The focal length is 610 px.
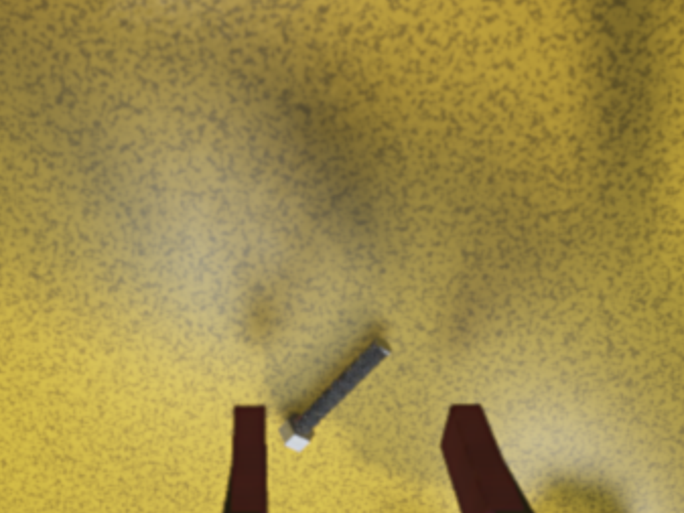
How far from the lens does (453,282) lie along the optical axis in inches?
6.59

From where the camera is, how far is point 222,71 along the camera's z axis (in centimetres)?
13.2

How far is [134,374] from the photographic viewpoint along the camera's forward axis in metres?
0.18

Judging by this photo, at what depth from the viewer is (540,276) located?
0.17 meters

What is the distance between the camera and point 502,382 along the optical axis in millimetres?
188

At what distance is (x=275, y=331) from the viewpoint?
0.562 feet

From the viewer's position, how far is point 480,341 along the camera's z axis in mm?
179

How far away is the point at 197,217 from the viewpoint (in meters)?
0.15

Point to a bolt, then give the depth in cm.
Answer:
(337, 388), 17.6 cm
